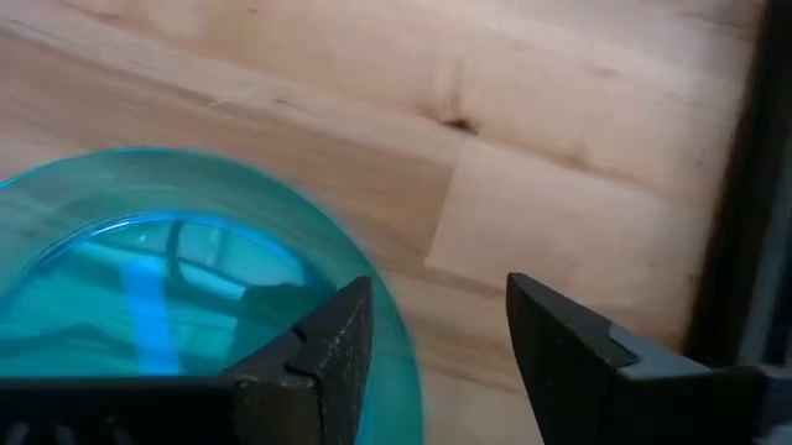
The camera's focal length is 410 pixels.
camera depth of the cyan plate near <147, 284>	124mm
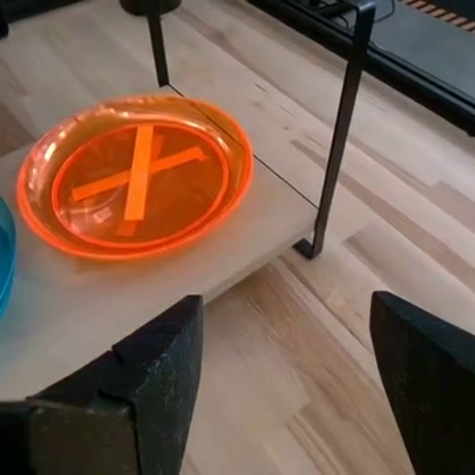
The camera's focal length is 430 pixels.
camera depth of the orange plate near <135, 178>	300mm
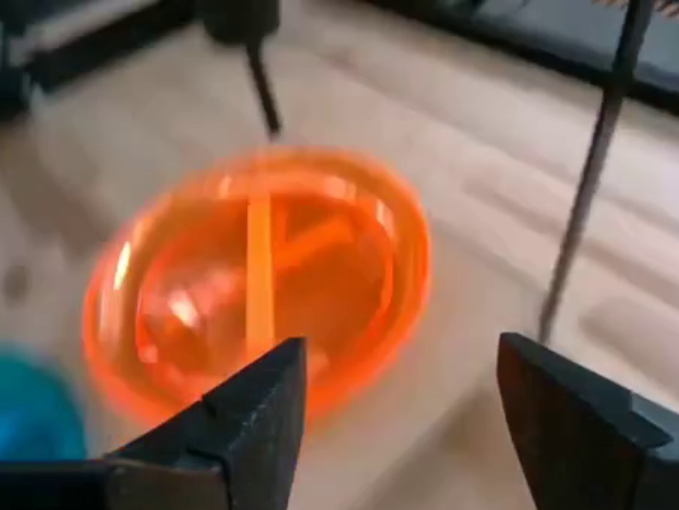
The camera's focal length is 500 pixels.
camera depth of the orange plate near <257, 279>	229mm
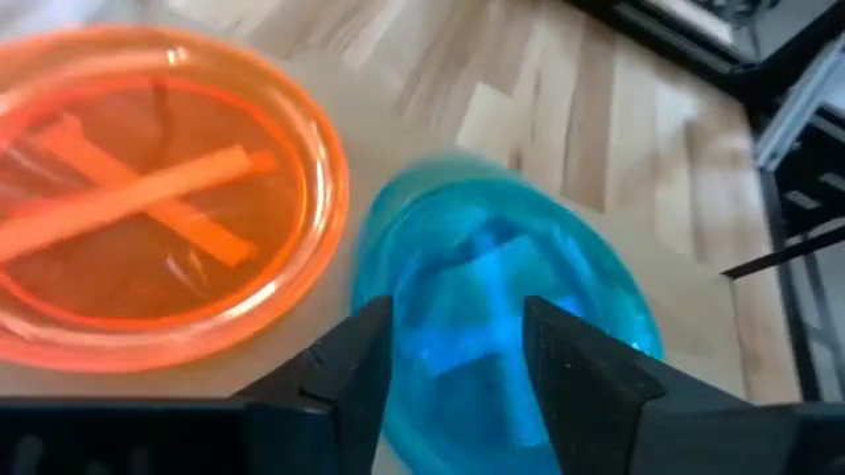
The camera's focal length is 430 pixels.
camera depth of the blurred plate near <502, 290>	218mm
